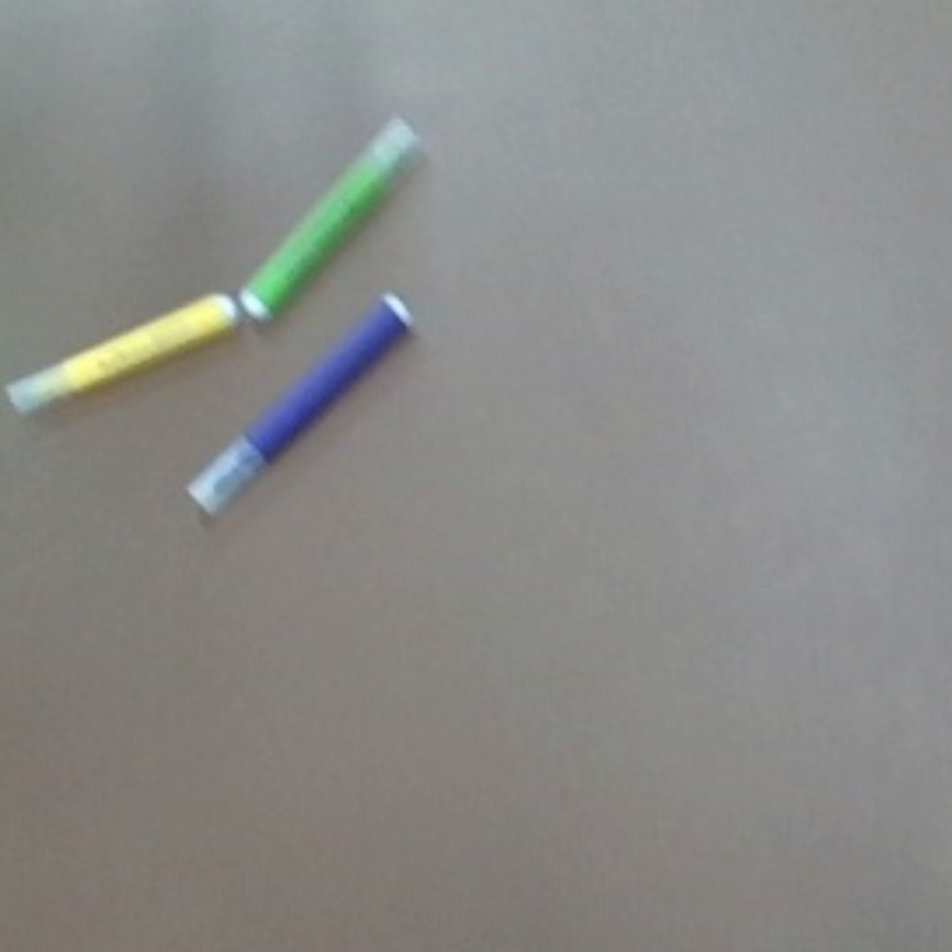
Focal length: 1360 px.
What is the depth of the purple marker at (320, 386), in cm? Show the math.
True size ≈ 13.2 cm
Opposite edges: (197, 505), (404, 306)
Size in the image = sqrt((404 - 197)^2 + (505 - 306)^2) = 287 px
Distance from the camera = focal length * true size / size in the image = 1360 * 13.2 / 287 = 62.6 cm
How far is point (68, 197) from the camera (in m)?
0.82
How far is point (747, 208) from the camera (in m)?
0.59
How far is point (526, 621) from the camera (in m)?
0.52
